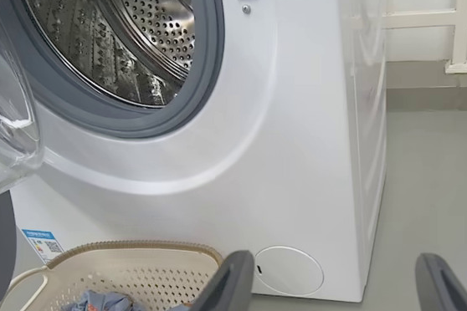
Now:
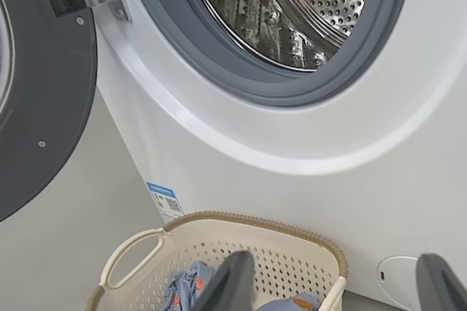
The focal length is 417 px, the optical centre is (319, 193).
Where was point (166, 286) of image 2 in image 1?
out of view
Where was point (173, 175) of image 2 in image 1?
[49, 220]
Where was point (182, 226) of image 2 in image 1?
[66, 261]
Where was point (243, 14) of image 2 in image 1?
[98, 65]
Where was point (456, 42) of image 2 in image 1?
[266, 73]
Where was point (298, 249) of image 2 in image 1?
[179, 262]
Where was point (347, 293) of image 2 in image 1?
hidden
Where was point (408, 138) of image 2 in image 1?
[248, 148]
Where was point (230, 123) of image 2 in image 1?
[99, 159]
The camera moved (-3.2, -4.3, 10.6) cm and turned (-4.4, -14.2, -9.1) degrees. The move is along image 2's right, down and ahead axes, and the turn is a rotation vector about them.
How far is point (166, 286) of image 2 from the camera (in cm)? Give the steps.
Same point in image 1: out of view, so can't triangulate
Depth by eye ≈ 57.5 cm
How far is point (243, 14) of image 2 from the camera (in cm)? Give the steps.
Same point in image 1: (98, 65)
Lens distortion: small
Without the rotation = (98, 65) rotated by (4.4, 14.2, 9.1) degrees = (236, 18)
Shift in x = 236 − 243 = -7 px, too small to triangulate
Depth by eye ≈ 53.4 cm
